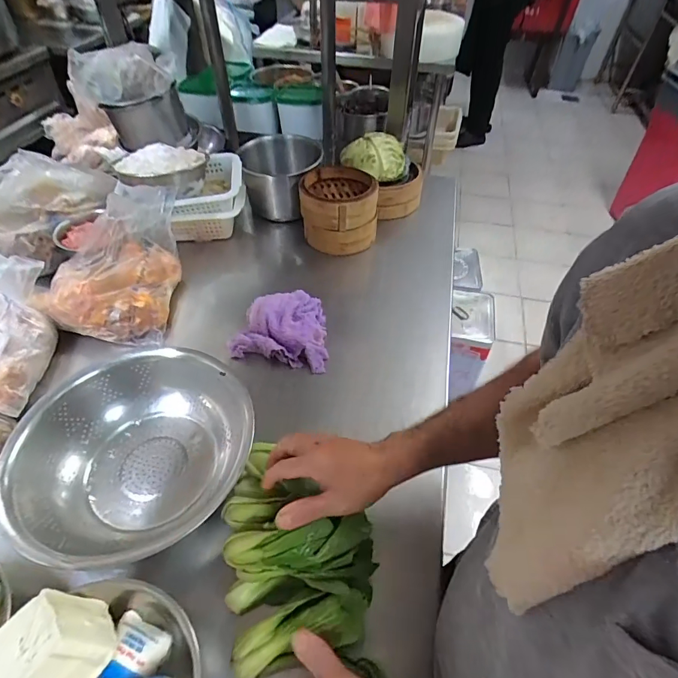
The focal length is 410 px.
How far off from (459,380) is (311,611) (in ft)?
3.70

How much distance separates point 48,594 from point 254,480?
0.20 metres

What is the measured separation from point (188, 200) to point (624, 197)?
2454mm

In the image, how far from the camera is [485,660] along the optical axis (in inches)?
11.08

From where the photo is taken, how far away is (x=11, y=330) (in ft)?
1.90

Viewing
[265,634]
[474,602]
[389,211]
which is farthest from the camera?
[389,211]

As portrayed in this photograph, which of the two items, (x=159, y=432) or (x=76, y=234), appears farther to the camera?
(x=76, y=234)

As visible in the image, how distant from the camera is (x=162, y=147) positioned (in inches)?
30.06

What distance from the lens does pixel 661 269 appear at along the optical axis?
168 mm

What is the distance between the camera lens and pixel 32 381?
559 millimetres

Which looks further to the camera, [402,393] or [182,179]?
[182,179]

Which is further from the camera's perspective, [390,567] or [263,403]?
[263,403]

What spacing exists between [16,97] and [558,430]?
2437 mm

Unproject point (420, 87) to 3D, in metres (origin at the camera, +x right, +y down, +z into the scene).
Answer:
(0.387, -1.197, 1.965)

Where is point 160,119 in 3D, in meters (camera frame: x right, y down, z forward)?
(-0.358, -0.441, 0.828)

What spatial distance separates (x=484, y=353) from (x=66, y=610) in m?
1.29

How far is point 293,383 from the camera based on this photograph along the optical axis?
61.6cm

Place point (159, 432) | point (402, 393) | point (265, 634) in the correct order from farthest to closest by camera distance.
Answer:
point (402, 393)
point (159, 432)
point (265, 634)

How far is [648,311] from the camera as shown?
0.552 feet

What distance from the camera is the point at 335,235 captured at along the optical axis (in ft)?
2.57

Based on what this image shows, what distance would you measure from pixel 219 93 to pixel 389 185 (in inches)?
19.80

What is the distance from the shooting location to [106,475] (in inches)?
20.10

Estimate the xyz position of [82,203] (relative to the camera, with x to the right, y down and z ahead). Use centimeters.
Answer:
(-46.7, -24.7, 75.2)
